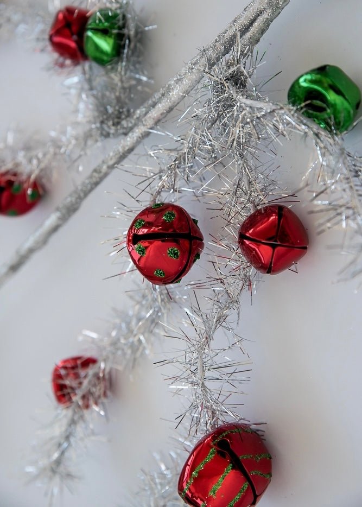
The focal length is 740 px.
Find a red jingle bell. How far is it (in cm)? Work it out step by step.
Position in the image: (164, 242)
Endpoints: (163, 284), (165, 202)
Size in pixels = √((165 - 163)² + (284 - 202)²) = 82 px
Actual size ≈ 2.4 cm
Distance from the camera = focal length · actual size / size in pixels = 740 · 2.4 / 82 = 21.7 cm
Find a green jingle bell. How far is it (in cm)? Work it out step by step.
Position in the image: (105, 36)
Endpoints: (99, 63), (111, 10)
Size in pixels = √((111 - 99)² + (63 - 10)²) = 54 px
Actual size ≈ 1.9 cm
Distance from the camera = focal length · actual size / size in pixels = 740 · 1.9 / 54 = 26.0 cm
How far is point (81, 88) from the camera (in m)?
0.277
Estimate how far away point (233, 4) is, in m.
0.247
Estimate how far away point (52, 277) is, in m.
0.297
